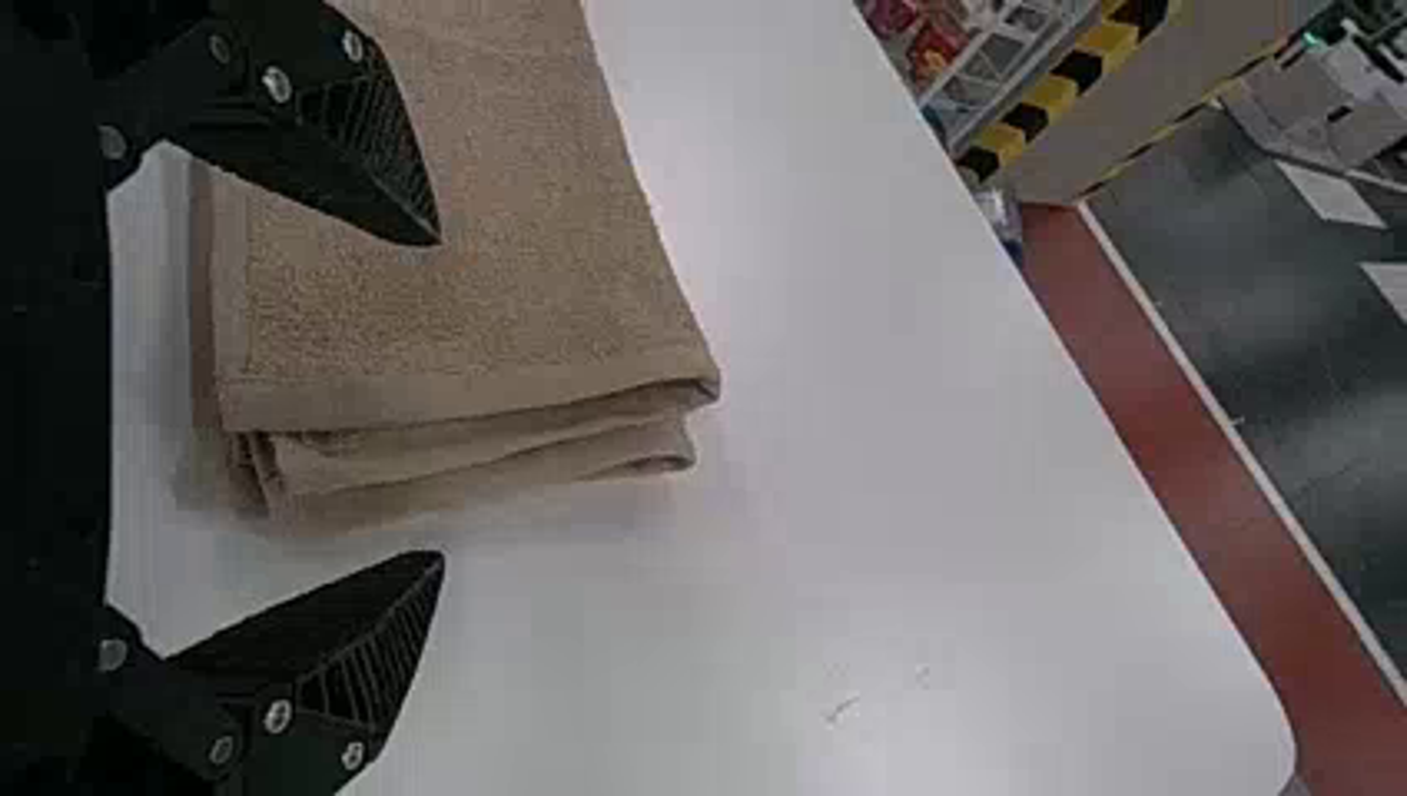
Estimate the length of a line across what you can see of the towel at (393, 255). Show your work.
True span ≈ 18.1 cm
Edges: (193, 290), (647, 212)
Span in pixels = sqrt((647 - 193)^2 + (290 - 212)^2) = 461 px
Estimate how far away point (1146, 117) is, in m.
2.393
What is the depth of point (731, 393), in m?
0.336
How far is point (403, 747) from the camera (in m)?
0.207
